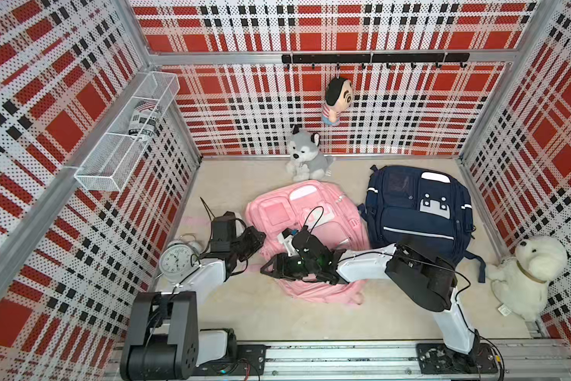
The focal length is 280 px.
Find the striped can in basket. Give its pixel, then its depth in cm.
(144, 121), 74.6 cm
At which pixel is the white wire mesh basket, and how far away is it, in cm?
(109, 166), 69.5 cm
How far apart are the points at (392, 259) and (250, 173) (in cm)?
80.9
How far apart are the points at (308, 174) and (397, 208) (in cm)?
35.8
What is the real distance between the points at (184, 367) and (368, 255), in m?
0.386
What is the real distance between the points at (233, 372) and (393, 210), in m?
0.682
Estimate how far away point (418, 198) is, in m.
1.046
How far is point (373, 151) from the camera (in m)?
1.285
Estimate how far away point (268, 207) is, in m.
0.978
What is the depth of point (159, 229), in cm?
99.9
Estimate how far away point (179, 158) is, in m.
1.150
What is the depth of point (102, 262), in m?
0.736
